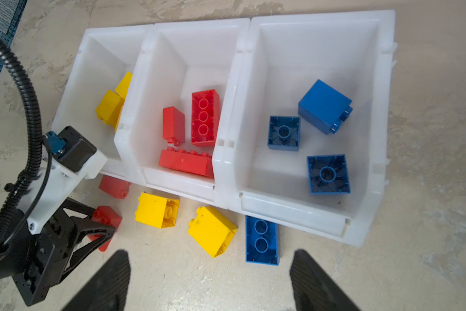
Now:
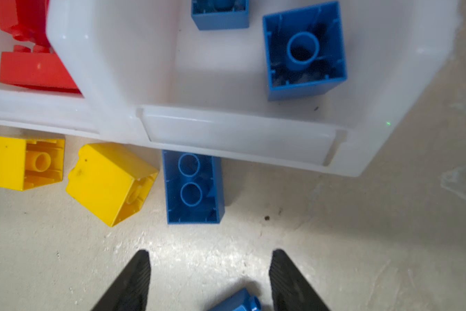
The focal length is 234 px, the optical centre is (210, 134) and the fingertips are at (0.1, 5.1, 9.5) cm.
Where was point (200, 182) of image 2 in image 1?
[267, 238]
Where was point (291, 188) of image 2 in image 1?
[324, 251]
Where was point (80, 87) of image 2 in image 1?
[215, 180]
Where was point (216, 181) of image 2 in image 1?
[276, 239]
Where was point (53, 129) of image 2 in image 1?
[183, 194]
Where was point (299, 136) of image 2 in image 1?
[326, 219]
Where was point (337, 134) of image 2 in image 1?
[346, 221]
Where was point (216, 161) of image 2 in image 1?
[277, 226]
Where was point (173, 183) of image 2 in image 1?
[251, 236]
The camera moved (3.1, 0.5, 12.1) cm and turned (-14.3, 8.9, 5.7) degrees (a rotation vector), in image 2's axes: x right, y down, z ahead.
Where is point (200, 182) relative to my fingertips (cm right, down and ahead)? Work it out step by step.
Same point in image 1: (267, 238)
Lens distortion: small
Corrected for the turn = (267, 238) rotated by (14.3, -8.9, -5.7) degrees = (233, 168)
Disparity in x = 233 − 200 = 33 px
Pixels from centre = 233 − 210 = 23 px
Depth = (focal length × move right − pixels from centre × move ahead) / disparity = (234 × 3.1 − 23 × 12.1) / 33 = (725.4 − 278.3) / 33 = 447.1 / 33 = 13.5 cm
Right of the camera ≈ -0.6 cm
Down from the camera ≈ 2.6 cm
From the fingertips = (right, down, depth) − fingertips = (-0.6, 2.6, 13.5) − (0.1, 5.1, 9.5) = (-0.7, -2.5, 4.0) cm
Between the fingers? no
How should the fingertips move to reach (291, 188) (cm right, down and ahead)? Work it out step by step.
Same point in image 1: (324, 251)
Lens distortion: small, but non-square pixels can throw off triangulation
Depth ≈ 14.5 cm
Right of the camera ≈ 5.1 cm
Down from the camera ≈ 3.1 cm
From the fingertips = (right, down, depth) − fingertips = (5.1, 3.1, 14.5) − (0.1, 5.1, 9.5) = (5.0, -2.0, 5.0) cm
Between the fingers? no
